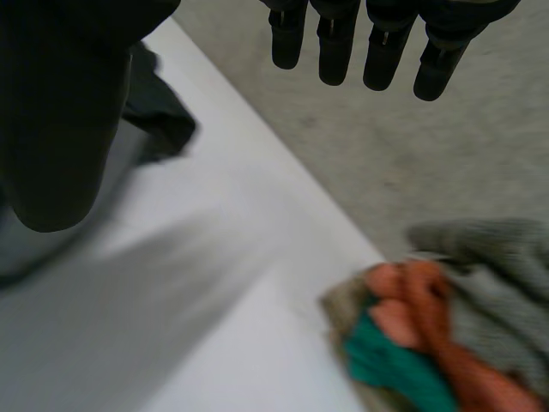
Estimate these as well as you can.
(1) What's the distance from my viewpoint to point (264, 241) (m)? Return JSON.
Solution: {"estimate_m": 0.398}
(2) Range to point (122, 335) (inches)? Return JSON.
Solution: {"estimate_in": 8.3}
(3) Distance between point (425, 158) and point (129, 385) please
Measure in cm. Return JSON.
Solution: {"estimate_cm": 60.7}
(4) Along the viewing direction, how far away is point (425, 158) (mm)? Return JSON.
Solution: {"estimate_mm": 634}
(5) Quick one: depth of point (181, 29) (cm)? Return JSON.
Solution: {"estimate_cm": 73.6}
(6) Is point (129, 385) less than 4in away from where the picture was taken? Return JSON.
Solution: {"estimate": false}
